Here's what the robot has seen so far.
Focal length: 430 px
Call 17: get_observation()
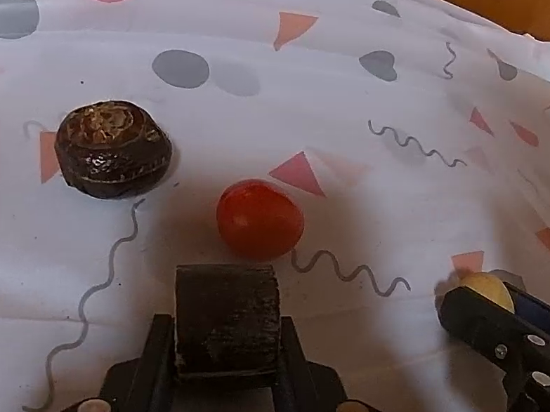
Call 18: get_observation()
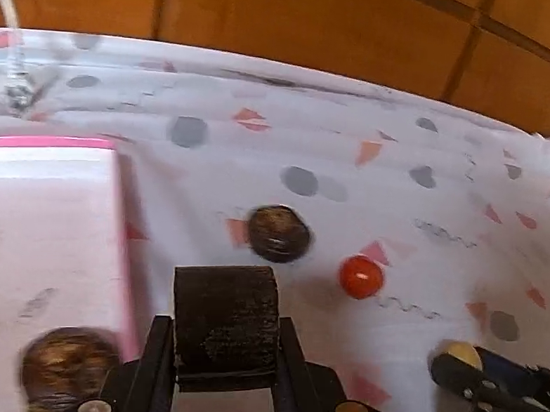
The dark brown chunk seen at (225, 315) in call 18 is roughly 2.7 centimetres across.
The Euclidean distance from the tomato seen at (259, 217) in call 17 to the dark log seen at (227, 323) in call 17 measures 4.8 centimetres.
